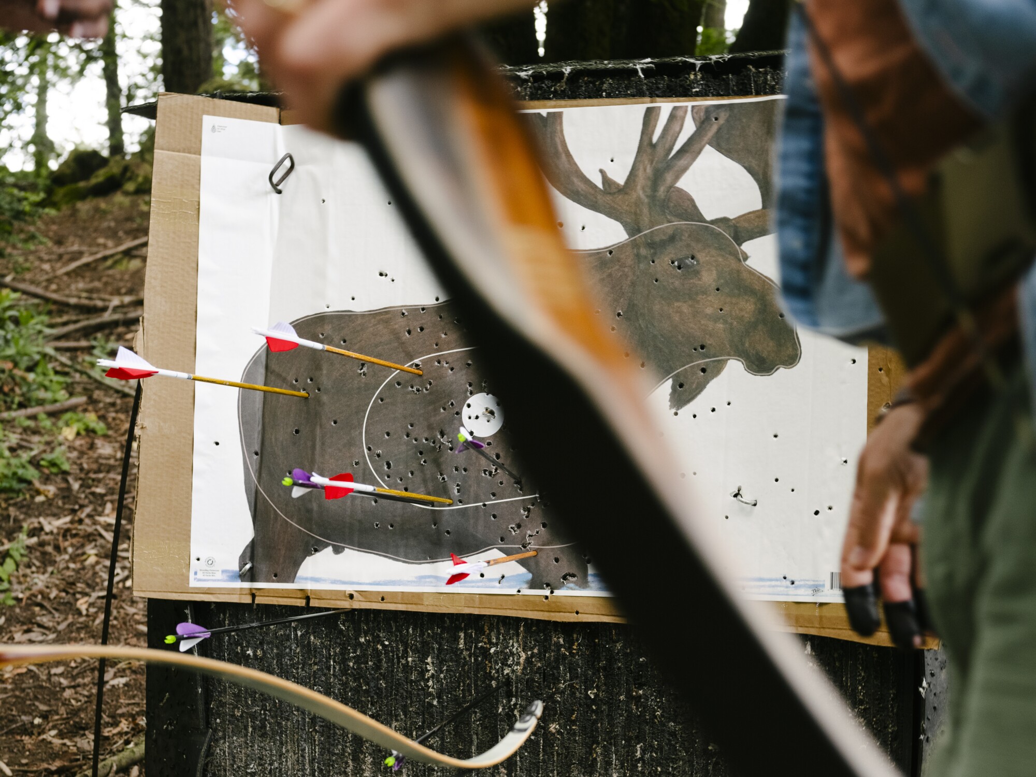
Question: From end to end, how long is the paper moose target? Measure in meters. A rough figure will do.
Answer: Around 1.0 m.

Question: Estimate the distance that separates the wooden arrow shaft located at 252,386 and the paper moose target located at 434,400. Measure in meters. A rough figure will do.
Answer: Around 0.3 m.

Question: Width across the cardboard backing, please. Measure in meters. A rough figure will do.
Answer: Around 1.3 m.

